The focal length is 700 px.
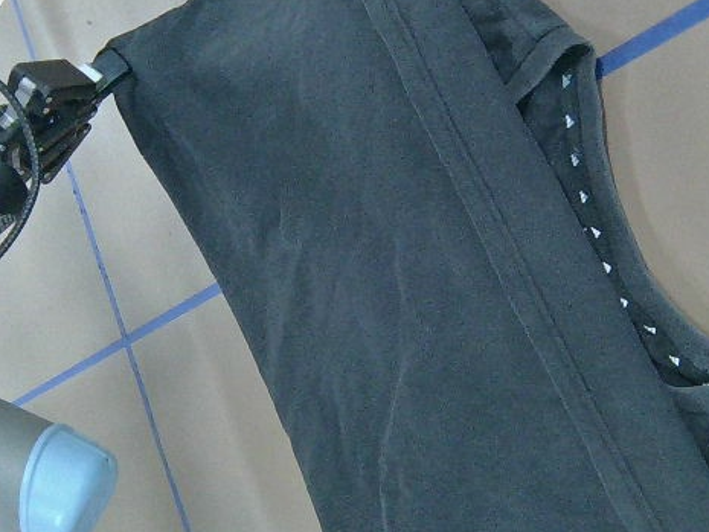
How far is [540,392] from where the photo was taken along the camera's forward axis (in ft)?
1.31

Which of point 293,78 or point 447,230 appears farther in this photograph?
point 293,78

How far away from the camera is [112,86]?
0.54 meters

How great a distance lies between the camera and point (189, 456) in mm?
679

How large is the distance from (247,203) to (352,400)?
0.17 metres

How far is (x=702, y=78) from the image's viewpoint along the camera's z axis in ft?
1.05

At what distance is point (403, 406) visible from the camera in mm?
474

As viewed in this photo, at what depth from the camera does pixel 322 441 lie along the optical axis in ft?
1.76

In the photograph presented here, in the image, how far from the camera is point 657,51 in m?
0.33

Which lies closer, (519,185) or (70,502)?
(519,185)

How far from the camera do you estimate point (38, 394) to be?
0.89 m

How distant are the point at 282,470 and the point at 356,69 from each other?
32.7 cm

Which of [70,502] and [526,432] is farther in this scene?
[70,502]

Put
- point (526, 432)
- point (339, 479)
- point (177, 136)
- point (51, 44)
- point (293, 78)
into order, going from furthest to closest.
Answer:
point (51, 44)
point (177, 136)
point (339, 479)
point (293, 78)
point (526, 432)

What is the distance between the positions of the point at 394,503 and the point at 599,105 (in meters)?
0.30

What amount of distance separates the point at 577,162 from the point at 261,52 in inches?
10.00

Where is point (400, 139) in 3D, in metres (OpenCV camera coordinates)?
(0.029, -0.080, 0.445)

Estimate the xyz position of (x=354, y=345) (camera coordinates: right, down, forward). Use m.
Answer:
(0.000, 0.056, 0.497)

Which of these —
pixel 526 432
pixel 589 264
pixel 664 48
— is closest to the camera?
pixel 664 48

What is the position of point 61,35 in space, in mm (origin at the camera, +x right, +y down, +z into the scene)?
(-291, -229, 719)

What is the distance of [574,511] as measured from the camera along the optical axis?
1.301 feet

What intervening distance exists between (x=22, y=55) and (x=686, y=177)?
0.71m

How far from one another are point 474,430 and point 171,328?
1.117 feet
